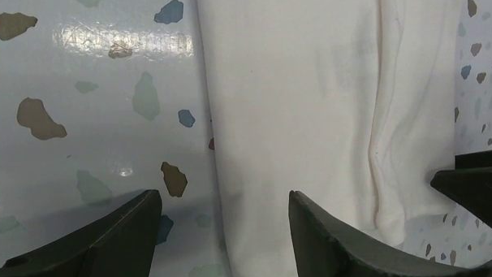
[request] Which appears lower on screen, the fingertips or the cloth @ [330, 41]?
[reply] The fingertips are lower in the frame.
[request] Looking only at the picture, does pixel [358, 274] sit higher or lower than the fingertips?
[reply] Pixel [358, 274] is lower in the picture.
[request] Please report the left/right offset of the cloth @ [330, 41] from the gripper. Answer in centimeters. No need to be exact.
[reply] 6 centimeters to the right.
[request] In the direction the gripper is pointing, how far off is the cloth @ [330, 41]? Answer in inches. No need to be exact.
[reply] Still 4 inches.
